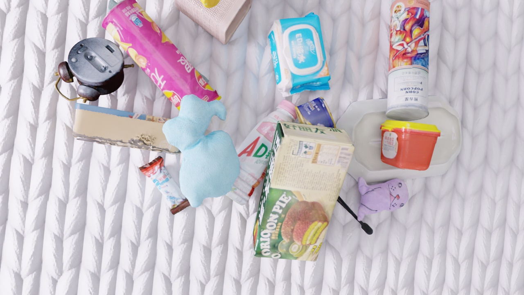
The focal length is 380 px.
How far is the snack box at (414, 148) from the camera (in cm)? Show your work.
Opposite edges: (381, 135), (440, 135)
Actual size ≈ 10.2 cm
Size in pixels = 440 − 381 = 59 px
Distance = focal length × actual size / size in pixels = 380 × 10.2 / 59 = 65.7 cm
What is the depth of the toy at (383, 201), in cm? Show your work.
Opposite edges: (360, 198), (408, 198)
Actual size ≈ 9.1 cm
Size in pixels = 408 − 360 = 48 px
Distance = focal length × actual size / size in pixels = 380 × 9.1 / 48 = 72.0 cm
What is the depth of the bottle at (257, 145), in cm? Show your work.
Opposite edges: (285, 99), (230, 199)
Actual size ≈ 19.9 cm
Size in pixels = √((285 − 230)² + (199 − 99)²) = 114 px
Distance = focal length × actual size / size in pixels = 380 × 19.9 / 114 = 66.3 cm
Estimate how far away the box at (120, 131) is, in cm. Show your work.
Opposite edges: (73, 131), (179, 151)
Actual size ≈ 17.7 cm
Size in pixels = √((179 − 73)² + (151 − 131)²) = 108 px
Distance = focal length × actual size / size in pixels = 380 × 17.7 / 108 = 62.3 cm
